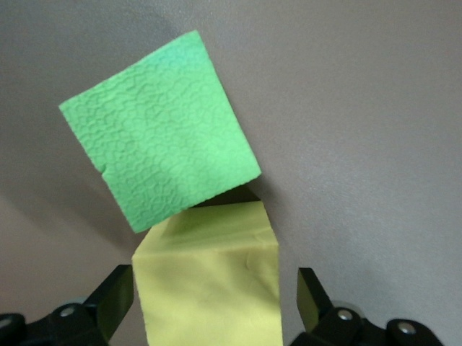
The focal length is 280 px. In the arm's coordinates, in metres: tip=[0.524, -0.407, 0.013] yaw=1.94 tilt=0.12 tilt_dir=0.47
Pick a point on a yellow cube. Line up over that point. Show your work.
Yellow cube: pixel (209, 288)
Spot straight below the gripper: (215, 281)
Offset right in the picture ~ 0.000 m
Offset up in the picture ~ 0.022 m (as if seen from straight overhead; perspective puts the point's pixel below the landing spot)
Picture right, in the arm's axes = (cos(yaw), sin(yaw)) = (cos(1.94), sin(1.94)) = (-0.361, 0.933)
Picture up, in the arm's axes = (-sin(yaw), cos(yaw)) = (-0.933, -0.361)
Move = offset right * picture right + offset up * picture up = 0.000 * (-0.361, 0.933) + 0.022 * (-0.933, -0.361) = (-0.021, -0.008) m
Goal = tip + move = (0.524, -0.407) + (-0.021, -0.008) = (0.503, -0.415) m
Distance to move = sqrt((-0.021)**2 + (-0.008)**2) = 0.022 m
Lined up already (within 0.02 m)? 0.022 >= 0.02, so no
